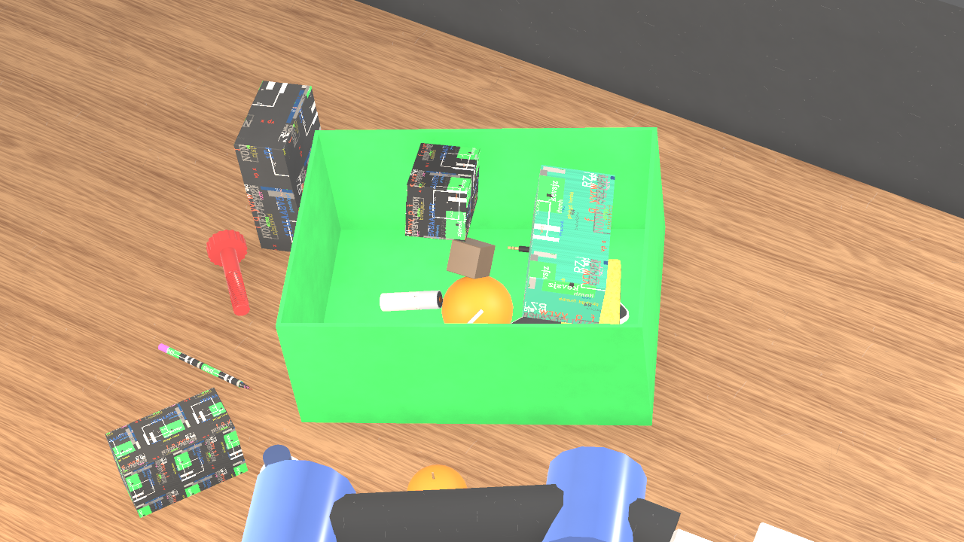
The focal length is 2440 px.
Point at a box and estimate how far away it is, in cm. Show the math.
Position in the image: (177, 452)
Edges: (120, 476), (234, 428)
Size in pixels = √((234 - 120)² + (476 - 428)²) = 124 px
Physical size ≈ 13.4 cm
Distance from the camera = focal length × physical size / size in pixels = 2440 × 13.4 / 124 = 263.7 cm
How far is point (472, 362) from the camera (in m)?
2.668
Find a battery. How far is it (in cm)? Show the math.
Position in the image: (411, 300)
Edges: (379, 302), (442, 299)
Size in pixels = √((442 - 379)² + (302 - 299)²) = 63 px
Physical size ≈ 7.5 cm
Distance from the camera = focal length × physical size / size in pixels = 2440 × 7.5 / 63 = 290.5 cm
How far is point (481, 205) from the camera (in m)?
2.913
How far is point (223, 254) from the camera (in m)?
2.926
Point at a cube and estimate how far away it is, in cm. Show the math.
Position in the image: (471, 258)
Edges: (450, 254), (492, 262)
Size in pixels = √((492 - 450)² + (262 - 254)²) = 43 px
Physical size ≈ 4.9 cm
Distance from the camera = focal length × physical size / size in pixels = 2440 × 4.9 / 43 = 278.0 cm
